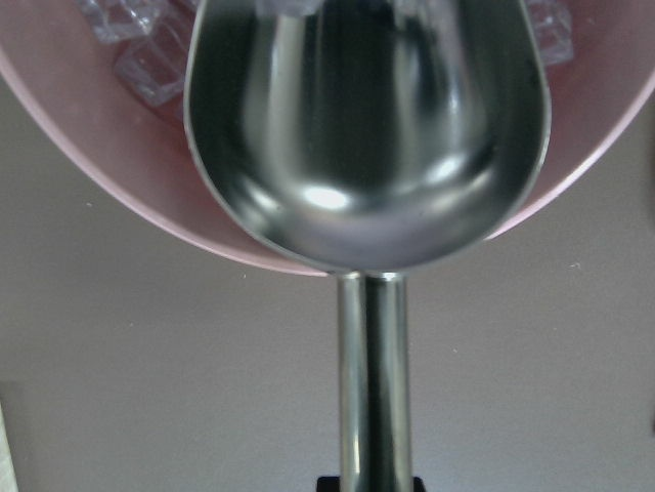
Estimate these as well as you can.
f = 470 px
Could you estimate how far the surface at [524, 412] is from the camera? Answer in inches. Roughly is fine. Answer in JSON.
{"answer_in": 10}

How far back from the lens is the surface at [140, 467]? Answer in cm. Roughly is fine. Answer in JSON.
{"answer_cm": 26}

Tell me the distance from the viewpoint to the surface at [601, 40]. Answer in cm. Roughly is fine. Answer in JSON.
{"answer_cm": 17}

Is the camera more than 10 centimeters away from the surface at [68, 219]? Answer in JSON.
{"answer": true}

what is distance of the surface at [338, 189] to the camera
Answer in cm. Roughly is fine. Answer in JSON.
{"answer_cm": 14}

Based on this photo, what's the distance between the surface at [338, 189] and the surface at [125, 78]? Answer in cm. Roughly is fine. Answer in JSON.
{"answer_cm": 10}

